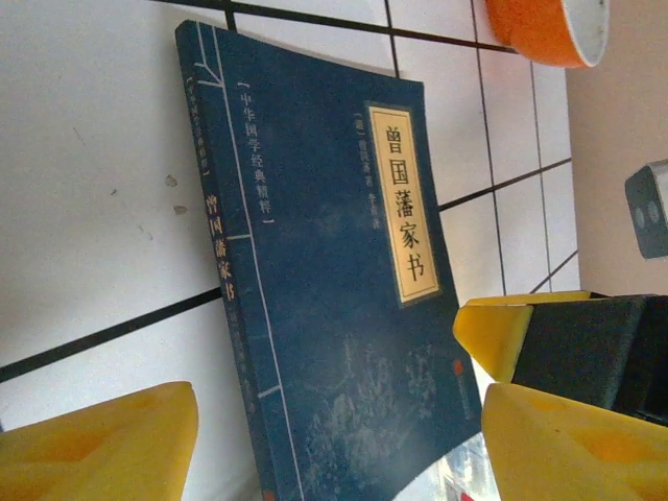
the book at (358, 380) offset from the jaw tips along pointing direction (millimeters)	54
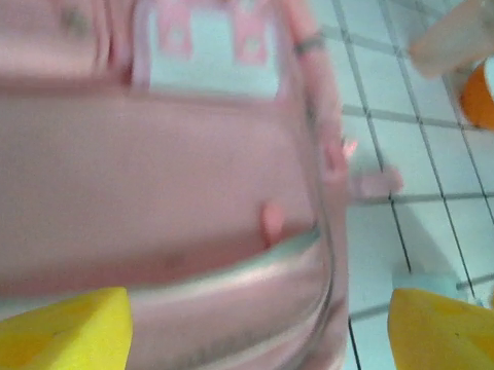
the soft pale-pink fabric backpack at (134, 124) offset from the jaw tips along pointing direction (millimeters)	142
